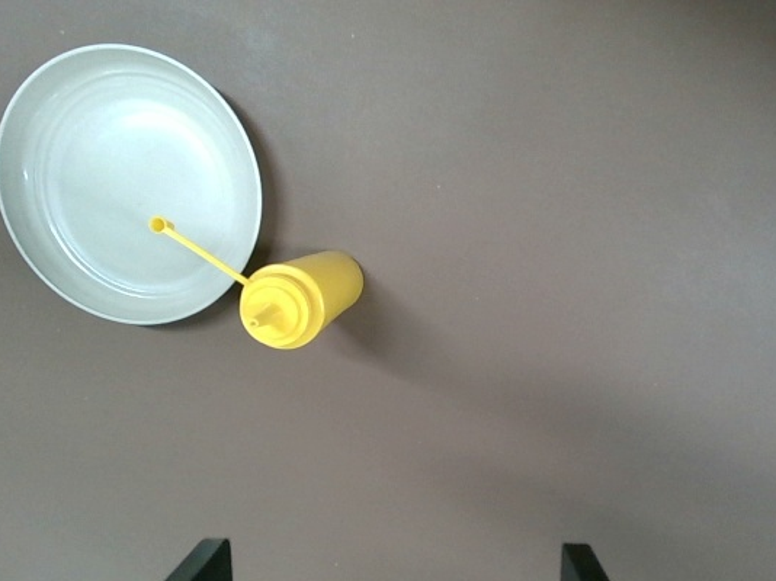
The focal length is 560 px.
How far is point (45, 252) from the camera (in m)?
0.431
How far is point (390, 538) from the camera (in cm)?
49.6
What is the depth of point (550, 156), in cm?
42.0
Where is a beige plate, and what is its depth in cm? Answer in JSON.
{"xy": [122, 182], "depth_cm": 42.9}
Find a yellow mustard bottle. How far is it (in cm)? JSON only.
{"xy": [301, 297], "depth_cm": 30.5}
